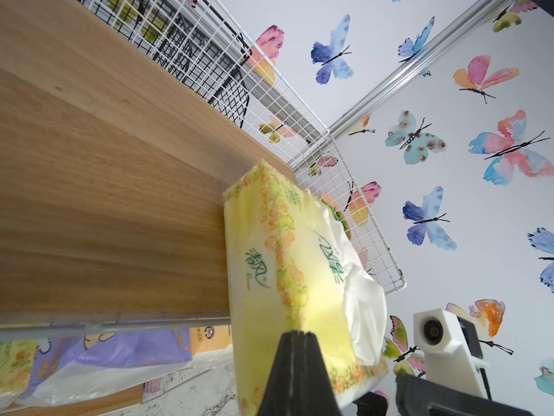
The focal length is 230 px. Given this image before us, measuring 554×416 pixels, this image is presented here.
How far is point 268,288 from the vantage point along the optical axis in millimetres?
105

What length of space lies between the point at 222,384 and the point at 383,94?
2.612 feet

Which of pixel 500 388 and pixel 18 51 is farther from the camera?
pixel 500 388

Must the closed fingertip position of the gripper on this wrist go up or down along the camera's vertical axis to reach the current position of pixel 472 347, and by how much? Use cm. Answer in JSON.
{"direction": "down", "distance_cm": 4.9}

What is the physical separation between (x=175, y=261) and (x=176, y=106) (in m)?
0.119

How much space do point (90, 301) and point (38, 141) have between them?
0.063 m

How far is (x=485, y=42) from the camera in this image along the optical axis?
0.530 m

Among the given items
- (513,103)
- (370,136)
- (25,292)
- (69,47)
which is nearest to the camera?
(25,292)

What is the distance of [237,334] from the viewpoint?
0.361 ft

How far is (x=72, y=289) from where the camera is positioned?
0.283 feet

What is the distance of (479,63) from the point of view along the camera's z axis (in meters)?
0.530

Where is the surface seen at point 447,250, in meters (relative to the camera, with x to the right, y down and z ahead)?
(0.395, 0.093, 0.508)

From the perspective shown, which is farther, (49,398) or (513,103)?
(513,103)

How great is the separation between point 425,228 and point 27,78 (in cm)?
64.6

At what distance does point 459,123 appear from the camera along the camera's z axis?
0.534m

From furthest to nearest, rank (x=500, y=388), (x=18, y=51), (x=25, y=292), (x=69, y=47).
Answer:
(x=500, y=388) > (x=69, y=47) > (x=18, y=51) > (x=25, y=292)

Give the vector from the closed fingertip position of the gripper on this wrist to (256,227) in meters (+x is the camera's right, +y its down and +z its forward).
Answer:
(-0.018, -0.042, 0.030)

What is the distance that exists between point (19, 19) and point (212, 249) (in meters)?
0.135

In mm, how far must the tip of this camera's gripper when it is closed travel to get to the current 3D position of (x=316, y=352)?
17

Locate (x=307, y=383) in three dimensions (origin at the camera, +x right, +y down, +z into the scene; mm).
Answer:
(9, 47, 66)

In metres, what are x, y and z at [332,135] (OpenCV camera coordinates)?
(0.173, -0.208, 0.709)

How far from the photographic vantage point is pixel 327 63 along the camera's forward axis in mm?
537

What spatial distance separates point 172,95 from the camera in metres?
0.188

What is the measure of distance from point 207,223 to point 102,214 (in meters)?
0.054

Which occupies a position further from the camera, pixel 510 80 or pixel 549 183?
pixel 510 80

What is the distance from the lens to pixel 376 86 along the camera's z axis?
0.627m

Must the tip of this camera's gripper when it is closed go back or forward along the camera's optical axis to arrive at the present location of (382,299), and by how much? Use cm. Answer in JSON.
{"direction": "forward", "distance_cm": 3.2}
